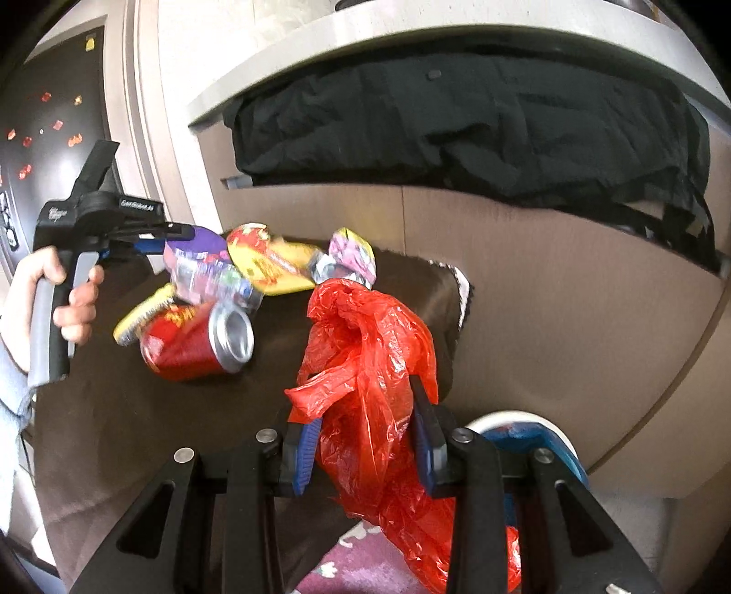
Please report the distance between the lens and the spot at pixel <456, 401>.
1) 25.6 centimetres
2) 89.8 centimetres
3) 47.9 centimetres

3) 47.9 centimetres

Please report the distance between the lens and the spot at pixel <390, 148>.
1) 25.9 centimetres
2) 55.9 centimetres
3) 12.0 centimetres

1) 25.9 centimetres

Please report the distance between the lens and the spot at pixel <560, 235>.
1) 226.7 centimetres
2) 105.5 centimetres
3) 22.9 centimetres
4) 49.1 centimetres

3) 22.9 centimetres

